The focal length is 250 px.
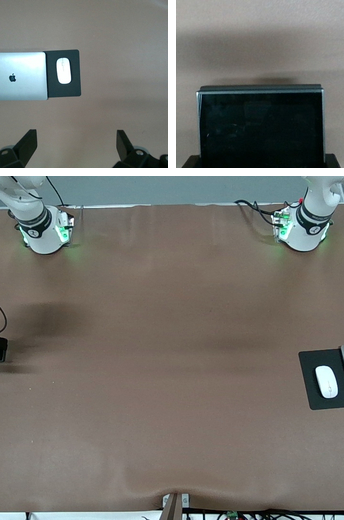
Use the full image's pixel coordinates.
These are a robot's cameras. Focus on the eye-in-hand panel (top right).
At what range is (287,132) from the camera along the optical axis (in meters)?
0.14

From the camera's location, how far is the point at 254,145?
14.2cm

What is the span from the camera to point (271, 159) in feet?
0.46

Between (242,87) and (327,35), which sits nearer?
(242,87)

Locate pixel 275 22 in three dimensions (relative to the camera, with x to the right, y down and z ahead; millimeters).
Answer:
(11, -43, 171)

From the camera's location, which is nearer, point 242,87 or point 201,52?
point 242,87

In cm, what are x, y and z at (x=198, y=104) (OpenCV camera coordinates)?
(-3.4, 1.1, 14.5)

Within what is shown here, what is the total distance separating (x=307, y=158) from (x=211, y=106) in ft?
0.20

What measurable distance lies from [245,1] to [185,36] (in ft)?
0.16

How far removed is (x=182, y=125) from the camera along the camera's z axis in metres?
0.20

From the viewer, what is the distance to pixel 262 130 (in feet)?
0.46

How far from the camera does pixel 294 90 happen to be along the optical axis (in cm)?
13.7

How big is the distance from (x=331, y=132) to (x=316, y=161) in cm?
5.6

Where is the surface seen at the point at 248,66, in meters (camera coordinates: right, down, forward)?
(-0.008, -0.013, 0.181)

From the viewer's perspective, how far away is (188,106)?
19.4cm

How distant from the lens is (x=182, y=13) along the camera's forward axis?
17.5 centimetres

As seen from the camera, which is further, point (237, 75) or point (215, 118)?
point (237, 75)

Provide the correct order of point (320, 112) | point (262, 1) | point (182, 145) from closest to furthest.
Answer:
point (320, 112)
point (262, 1)
point (182, 145)

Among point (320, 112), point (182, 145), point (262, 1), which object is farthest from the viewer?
point (182, 145)

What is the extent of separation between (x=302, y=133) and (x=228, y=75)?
74 millimetres

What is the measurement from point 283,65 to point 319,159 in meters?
0.07

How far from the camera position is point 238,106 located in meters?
0.14

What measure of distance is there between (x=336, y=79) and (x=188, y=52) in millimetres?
108
